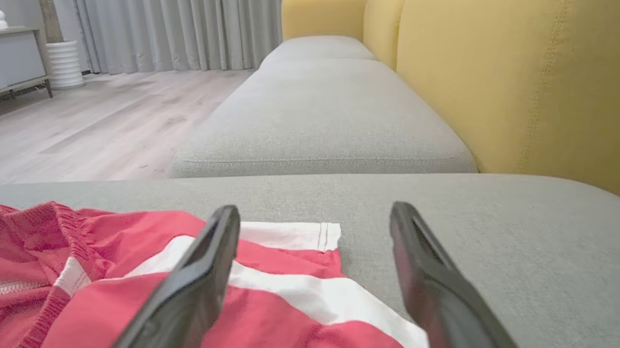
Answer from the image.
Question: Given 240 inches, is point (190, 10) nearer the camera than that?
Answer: Yes.

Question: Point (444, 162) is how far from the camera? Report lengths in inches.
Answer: 25.2 inches.

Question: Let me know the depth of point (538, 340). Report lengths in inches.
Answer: 8.9 inches.

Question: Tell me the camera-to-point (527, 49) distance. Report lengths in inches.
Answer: 22.1 inches.

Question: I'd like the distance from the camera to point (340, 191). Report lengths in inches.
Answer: 16.5 inches.

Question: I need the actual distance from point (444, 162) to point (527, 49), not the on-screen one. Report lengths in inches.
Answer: 8.2 inches.

